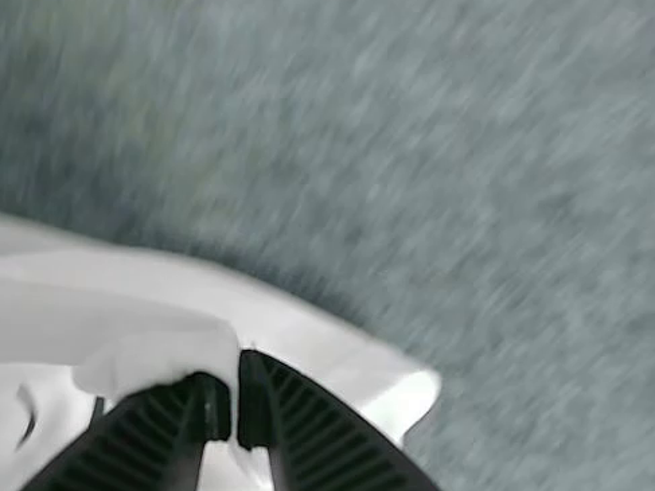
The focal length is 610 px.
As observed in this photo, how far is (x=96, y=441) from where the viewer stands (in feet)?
0.310

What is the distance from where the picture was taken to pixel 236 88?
0.218m

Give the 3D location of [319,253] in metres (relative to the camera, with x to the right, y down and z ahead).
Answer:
(-0.003, 0.003, 0.214)

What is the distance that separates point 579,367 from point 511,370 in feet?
0.078

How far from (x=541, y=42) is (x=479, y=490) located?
0.163 metres

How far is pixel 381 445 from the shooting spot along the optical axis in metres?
0.097

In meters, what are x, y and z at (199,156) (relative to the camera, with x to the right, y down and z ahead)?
(-0.045, -0.031, 0.212)

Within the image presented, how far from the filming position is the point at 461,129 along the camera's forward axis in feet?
0.741

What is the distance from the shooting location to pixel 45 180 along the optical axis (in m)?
0.206

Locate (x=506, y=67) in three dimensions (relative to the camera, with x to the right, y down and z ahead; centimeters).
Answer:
(6.6, -6.6, 23.1)

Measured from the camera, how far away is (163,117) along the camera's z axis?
212mm

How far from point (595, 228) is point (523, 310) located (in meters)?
0.040

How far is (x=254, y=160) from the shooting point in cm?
21.5

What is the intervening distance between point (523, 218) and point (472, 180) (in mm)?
23

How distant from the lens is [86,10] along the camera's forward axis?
0.214 metres

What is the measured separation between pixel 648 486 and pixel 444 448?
72 millimetres

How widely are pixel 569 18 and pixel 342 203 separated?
0.113 m

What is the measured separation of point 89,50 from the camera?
21.3 cm
